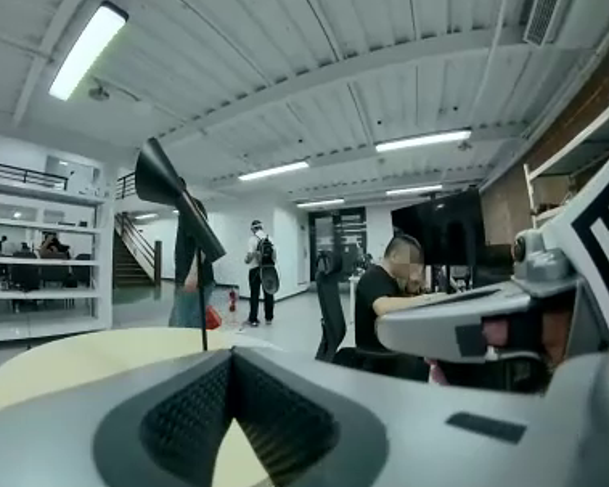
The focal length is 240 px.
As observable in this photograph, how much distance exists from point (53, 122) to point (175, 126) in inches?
69.74

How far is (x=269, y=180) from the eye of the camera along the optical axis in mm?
5189

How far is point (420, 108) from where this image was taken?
297.7cm

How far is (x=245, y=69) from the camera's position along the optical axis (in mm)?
2009

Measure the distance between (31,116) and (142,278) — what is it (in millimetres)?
4288

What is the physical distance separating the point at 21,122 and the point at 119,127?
4.566ft

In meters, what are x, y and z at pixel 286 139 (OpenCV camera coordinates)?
(-0.219, -1.611, 3.606)

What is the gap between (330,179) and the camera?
18.448 feet

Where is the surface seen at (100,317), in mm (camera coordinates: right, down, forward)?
(-2776, 1125, 2572)

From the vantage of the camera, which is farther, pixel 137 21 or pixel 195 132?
pixel 195 132

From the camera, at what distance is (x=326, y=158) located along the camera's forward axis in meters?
4.343

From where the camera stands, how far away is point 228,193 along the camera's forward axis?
5440 mm

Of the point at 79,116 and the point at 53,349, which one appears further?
the point at 79,116

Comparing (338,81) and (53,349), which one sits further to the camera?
(338,81)

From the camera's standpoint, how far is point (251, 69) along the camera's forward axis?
2028 millimetres

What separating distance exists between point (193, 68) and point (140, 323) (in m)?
3.581

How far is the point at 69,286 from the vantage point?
97.69 inches

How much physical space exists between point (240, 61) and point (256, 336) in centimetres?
338.7

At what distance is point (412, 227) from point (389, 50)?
196.9cm

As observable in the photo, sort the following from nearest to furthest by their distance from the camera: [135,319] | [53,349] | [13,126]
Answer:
[53,349]
[13,126]
[135,319]

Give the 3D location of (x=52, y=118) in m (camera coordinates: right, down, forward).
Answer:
(-3.108, -1.647, 1.786)

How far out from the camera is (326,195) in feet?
19.155

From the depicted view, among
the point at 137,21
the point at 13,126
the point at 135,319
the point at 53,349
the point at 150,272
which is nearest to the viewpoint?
the point at 53,349
